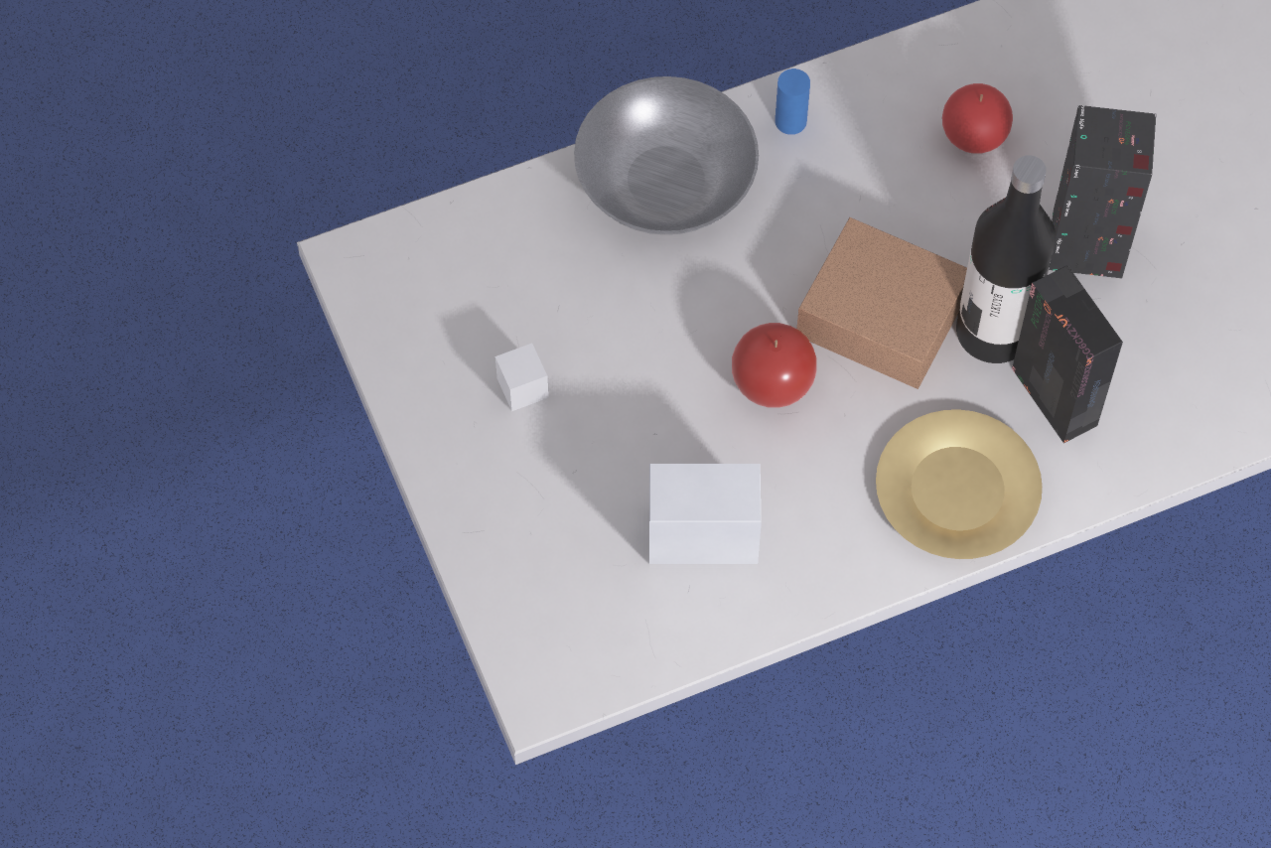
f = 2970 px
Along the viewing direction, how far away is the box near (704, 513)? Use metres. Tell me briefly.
Maybe 2.75 metres.

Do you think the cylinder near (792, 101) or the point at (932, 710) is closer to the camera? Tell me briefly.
Looks like the cylinder near (792, 101).

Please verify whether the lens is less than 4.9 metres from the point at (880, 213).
Yep.

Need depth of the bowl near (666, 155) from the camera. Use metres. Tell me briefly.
Depth: 3.04 metres.

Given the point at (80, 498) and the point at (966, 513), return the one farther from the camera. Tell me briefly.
Looks like the point at (80, 498).

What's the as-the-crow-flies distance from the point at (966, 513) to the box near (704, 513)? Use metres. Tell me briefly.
roughly 0.27 metres

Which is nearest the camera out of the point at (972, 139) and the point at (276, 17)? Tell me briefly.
The point at (972, 139), I think.

